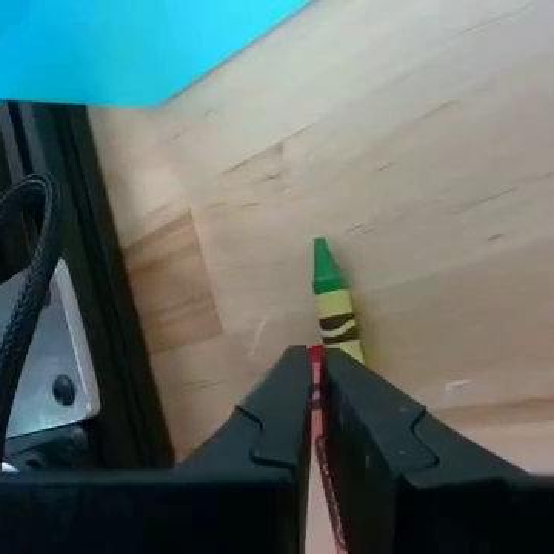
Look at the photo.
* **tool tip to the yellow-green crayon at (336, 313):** 1.5 cm
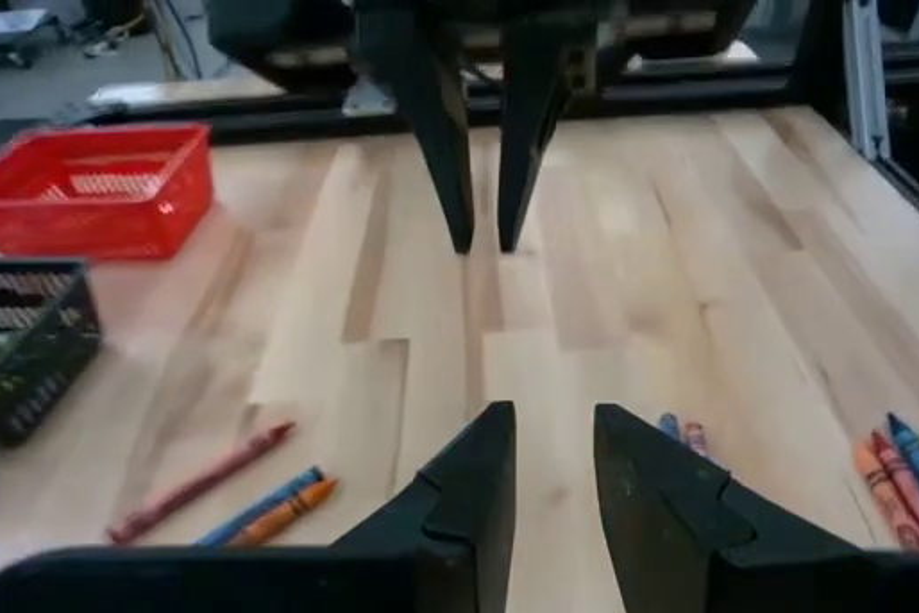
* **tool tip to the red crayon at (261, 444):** 22.9 cm
